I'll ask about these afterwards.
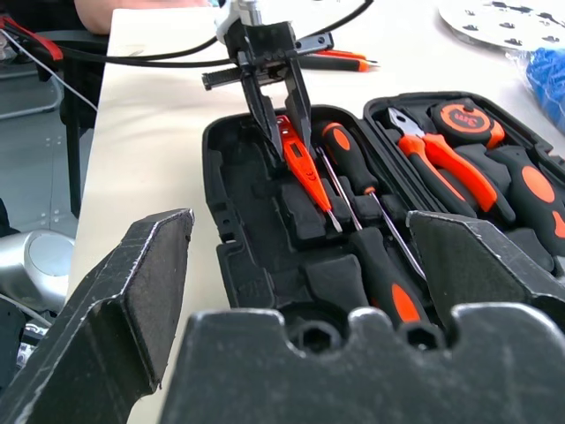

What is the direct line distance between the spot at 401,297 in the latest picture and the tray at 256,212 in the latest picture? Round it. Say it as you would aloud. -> Four inches
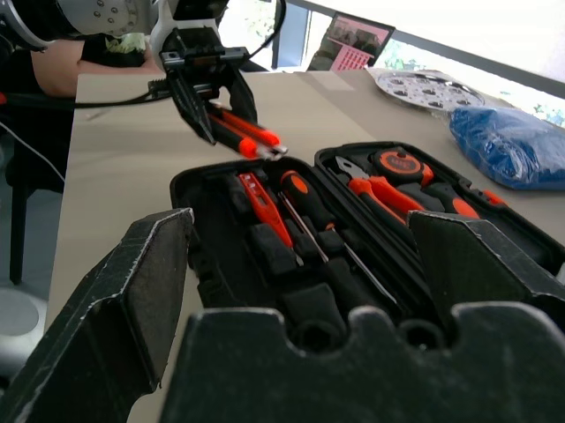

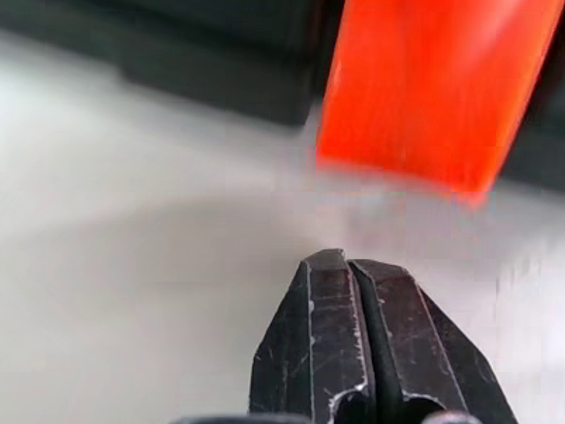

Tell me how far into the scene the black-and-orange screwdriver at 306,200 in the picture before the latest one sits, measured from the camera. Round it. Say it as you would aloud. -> Twelve inches
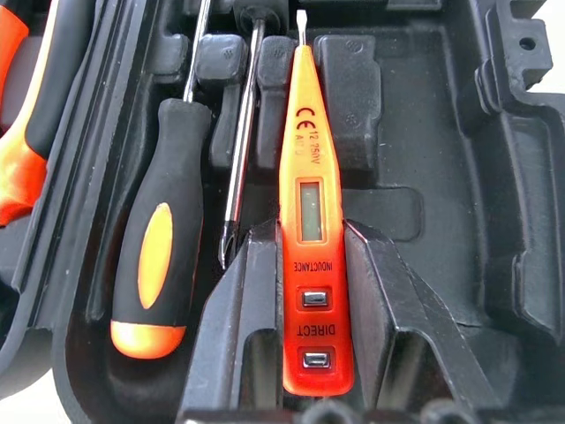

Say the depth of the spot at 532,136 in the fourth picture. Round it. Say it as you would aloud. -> Four inches
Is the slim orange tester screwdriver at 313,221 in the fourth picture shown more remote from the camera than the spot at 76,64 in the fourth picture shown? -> No
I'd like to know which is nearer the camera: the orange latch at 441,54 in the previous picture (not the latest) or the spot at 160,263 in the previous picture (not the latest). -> The orange latch at 441,54 in the previous picture (not the latest)
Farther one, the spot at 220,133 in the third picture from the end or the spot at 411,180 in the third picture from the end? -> The spot at 411,180 in the third picture from the end
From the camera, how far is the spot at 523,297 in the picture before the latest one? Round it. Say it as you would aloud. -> Four inches
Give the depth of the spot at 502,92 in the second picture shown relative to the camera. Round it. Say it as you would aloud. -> Thirty-four inches
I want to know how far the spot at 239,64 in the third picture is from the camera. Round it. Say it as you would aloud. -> Four inches
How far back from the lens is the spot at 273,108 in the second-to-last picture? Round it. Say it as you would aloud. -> Four inches
